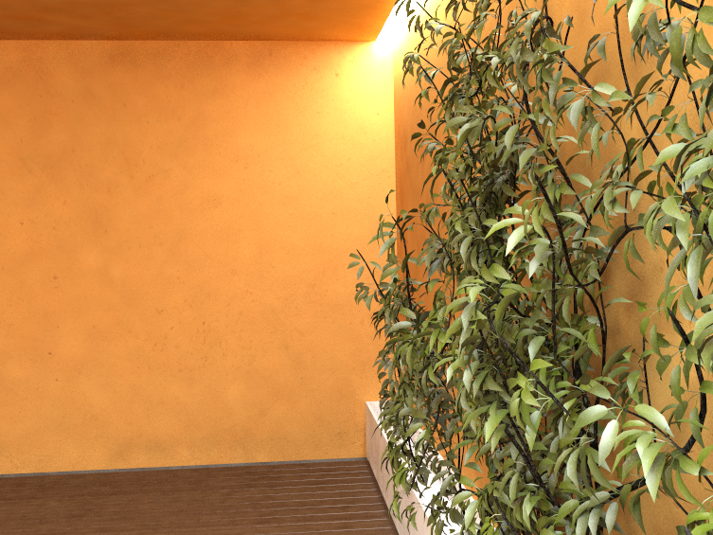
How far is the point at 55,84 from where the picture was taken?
19.0ft

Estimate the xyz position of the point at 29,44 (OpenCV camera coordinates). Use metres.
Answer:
(-2.27, -1.54, 5.77)

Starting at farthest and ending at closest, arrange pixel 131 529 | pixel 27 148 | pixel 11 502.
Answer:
pixel 27 148
pixel 11 502
pixel 131 529

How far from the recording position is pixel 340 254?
19.8 ft

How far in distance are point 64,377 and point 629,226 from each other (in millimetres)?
4950

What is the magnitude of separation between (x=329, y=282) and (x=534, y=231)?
406 centimetres

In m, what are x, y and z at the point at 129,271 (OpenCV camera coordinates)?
(-1.59, 0.03, 5.90)

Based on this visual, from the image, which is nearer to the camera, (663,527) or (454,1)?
(663,527)

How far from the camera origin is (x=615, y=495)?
1.73 m

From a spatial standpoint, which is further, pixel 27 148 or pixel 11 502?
pixel 27 148

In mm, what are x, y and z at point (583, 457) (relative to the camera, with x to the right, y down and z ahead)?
(413, 345, 1541)

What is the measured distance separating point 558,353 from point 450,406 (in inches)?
53.4

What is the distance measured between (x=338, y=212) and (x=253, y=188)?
0.63 meters

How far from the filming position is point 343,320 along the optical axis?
19.9 feet

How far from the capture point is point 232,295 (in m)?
5.98

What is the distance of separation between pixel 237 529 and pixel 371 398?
170 cm

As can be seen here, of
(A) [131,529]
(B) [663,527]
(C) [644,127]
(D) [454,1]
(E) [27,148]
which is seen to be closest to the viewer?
(C) [644,127]

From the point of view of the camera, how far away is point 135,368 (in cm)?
593

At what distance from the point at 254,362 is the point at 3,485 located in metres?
1.81

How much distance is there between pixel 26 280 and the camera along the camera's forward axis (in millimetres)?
5836

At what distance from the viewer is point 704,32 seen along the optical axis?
168cm

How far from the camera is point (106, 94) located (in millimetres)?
5834

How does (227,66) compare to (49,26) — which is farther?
(227,66)
